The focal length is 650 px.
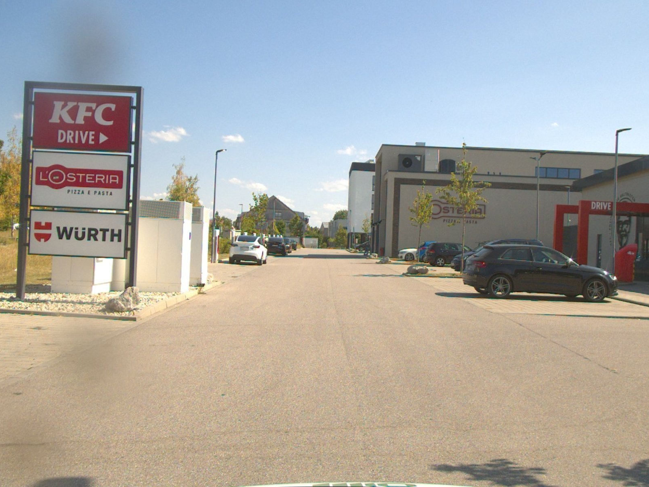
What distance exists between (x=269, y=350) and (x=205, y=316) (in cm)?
421

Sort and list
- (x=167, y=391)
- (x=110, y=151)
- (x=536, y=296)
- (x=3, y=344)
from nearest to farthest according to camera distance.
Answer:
(x=167, y=391) → (x=3, y=344) → (x=110, y=151) → (x=536, y=296)

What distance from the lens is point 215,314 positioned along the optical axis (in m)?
13.3

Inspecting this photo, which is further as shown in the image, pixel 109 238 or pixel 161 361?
pixel 109 238

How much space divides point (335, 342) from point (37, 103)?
8.22 m

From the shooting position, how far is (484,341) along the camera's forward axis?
10137mm

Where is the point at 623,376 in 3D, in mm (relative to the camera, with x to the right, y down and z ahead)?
(3523, 1486, 7700)

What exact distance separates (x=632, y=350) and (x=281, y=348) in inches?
200

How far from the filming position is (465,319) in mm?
12451

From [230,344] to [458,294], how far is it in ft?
33.5

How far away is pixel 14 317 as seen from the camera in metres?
11.8

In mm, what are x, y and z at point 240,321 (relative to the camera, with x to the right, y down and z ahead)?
(-1556, 1375, 12202)

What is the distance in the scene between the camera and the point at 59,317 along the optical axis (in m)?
12.0

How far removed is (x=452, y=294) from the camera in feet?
60.1

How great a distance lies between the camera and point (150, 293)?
54.0 feet

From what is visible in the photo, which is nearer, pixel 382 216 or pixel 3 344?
pixel 3 344

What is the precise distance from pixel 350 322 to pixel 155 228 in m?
6.85

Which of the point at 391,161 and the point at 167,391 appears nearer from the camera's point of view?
the point at 167,391

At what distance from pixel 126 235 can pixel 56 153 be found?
346 centimetres

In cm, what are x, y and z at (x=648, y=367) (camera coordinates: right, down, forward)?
(410, 150, 826)

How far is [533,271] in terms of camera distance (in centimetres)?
1750

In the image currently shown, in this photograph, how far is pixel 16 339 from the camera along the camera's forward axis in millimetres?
9878

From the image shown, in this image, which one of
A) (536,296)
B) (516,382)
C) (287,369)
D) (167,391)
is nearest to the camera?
(167,391)
